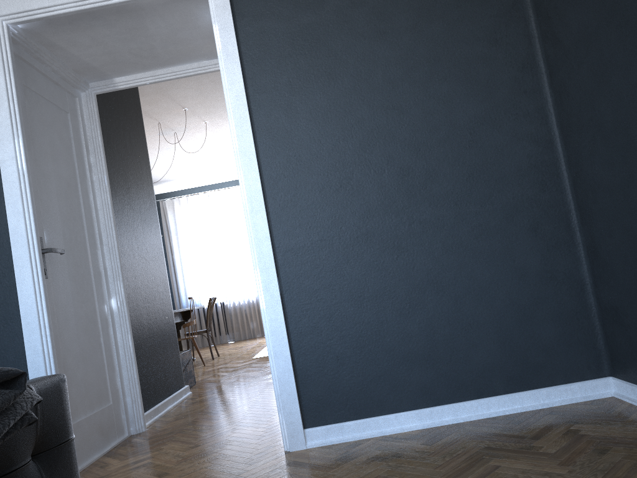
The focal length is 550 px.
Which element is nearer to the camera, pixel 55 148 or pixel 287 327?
pixel 287 327

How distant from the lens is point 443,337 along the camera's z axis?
2.45m

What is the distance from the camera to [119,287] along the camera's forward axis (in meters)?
3.46

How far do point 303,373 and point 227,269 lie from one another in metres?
7.75

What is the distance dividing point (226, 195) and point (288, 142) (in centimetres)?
778

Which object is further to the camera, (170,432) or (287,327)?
(170,432)

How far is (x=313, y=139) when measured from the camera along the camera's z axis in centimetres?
253

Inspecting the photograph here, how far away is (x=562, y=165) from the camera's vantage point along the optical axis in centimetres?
248

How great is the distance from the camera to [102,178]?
11.5 feet

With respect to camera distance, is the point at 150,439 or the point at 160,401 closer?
the point at 150,439

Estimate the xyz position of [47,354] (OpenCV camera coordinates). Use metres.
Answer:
(-1.22, 0.48, 2.49)

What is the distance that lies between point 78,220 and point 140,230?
3.09 feet

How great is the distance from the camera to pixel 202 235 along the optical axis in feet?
33.2

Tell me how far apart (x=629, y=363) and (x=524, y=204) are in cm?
78

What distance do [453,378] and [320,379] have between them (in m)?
0.59

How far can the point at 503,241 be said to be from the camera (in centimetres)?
246

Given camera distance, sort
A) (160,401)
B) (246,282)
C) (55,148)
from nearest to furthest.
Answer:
(55,148)
(160,401)
(246,282)

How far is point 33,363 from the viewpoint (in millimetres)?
2474

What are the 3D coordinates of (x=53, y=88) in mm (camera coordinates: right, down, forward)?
(-1534, -922, 3197)

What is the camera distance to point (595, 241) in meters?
2.33

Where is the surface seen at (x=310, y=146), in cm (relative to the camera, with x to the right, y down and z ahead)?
(-4, -46, 252)

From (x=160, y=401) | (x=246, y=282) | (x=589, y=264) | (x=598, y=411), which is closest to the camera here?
(x=598, y=411)

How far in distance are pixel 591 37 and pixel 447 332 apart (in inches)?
51.4
